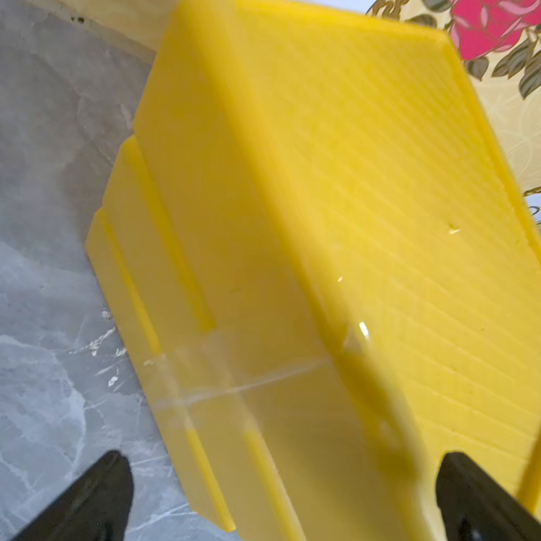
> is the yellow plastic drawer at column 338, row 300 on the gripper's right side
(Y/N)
Y.
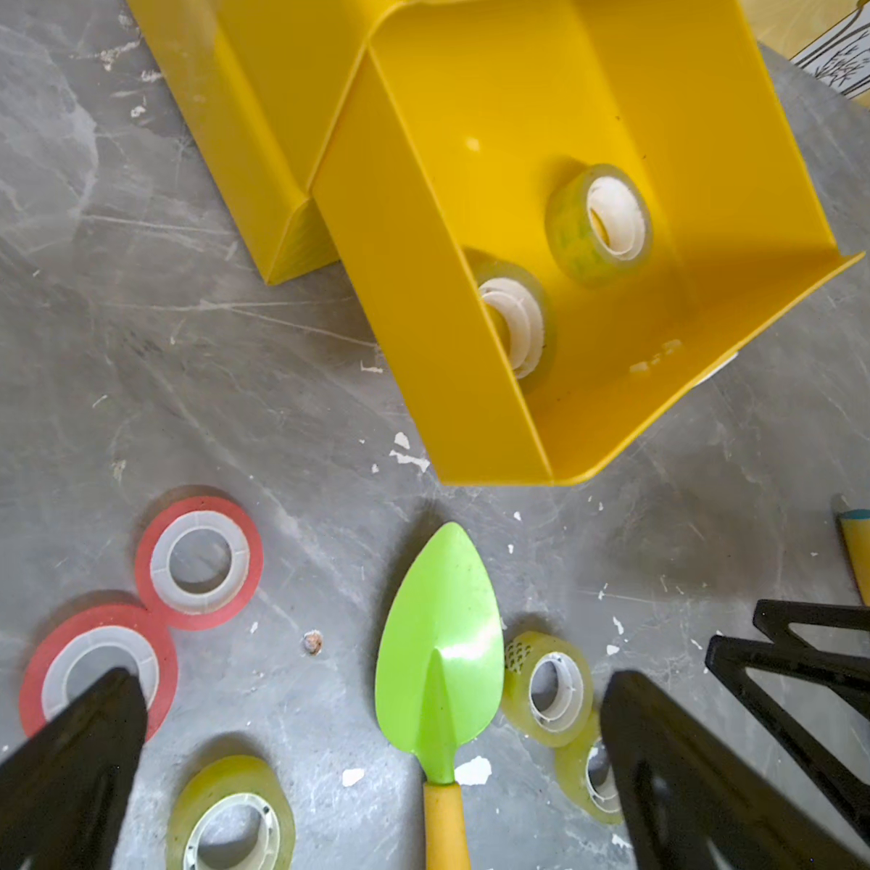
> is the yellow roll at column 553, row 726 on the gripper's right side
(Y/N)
Y.
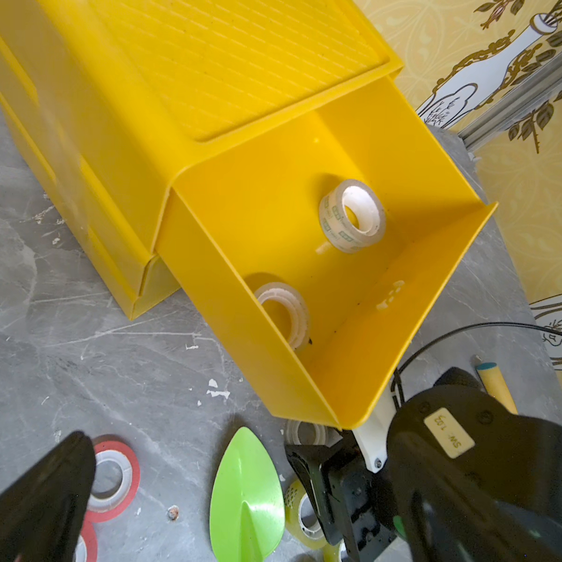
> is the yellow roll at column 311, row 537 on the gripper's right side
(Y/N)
Y.
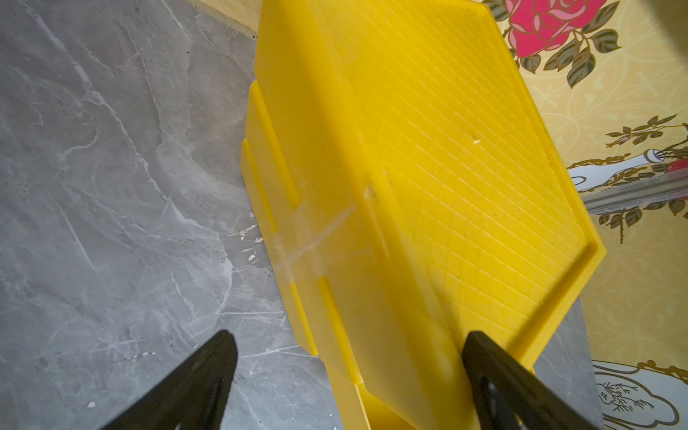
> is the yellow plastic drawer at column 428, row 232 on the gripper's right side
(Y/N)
Y.
